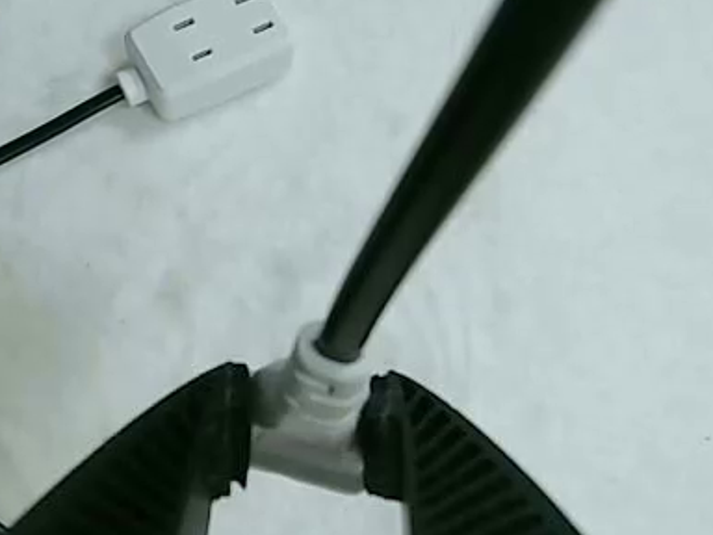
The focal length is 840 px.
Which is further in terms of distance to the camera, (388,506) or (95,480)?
(388,506)

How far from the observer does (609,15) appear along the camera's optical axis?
1.043 ft

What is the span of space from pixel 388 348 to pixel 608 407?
7.1 cm

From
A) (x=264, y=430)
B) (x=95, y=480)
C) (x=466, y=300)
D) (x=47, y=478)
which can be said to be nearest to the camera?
(x=95, y=480)

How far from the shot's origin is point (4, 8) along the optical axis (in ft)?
0.891

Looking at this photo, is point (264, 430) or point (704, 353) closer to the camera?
point (264, 430)

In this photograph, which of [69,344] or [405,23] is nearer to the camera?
[69,344]

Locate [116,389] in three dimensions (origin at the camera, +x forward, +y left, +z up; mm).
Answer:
(243, 70, -36)

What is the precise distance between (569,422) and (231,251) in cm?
11.7

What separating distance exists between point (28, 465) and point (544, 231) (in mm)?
176

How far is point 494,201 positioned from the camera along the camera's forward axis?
0.284 m

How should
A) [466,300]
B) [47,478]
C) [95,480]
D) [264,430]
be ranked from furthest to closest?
[466,300]
[47,478]
[264,430]
[95,480]

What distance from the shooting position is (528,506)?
0.335 feet

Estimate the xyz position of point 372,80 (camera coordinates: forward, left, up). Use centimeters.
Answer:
(29.0, -0.5, 6.4)

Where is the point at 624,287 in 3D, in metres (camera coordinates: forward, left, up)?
(0.283, -0.088, -0.006)

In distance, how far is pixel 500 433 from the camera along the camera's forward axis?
0.259m

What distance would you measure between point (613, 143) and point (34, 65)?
19.7 cm

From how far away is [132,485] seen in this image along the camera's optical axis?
0.335 feet

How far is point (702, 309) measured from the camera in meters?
0.285

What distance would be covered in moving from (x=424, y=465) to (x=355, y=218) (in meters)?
0.167

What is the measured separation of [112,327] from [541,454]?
135 mm

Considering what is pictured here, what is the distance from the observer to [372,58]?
293mm

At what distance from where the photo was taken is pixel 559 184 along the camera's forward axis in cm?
29.1
